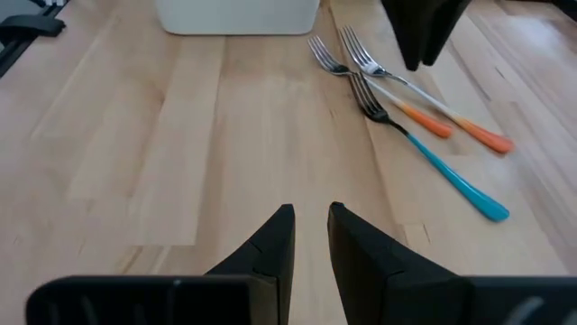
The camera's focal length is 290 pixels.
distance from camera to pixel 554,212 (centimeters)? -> Roughly 22.7 centimeters.
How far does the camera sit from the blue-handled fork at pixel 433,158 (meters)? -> Roughly 0.246 meters.
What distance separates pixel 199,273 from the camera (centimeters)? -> Roughly 17.7 centimeters.
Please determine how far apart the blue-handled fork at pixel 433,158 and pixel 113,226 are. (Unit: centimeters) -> Roughly 24.8 centimeters.
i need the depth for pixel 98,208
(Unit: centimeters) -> Roughly 19.7 centimeters.
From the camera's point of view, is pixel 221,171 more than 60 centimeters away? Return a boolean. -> False
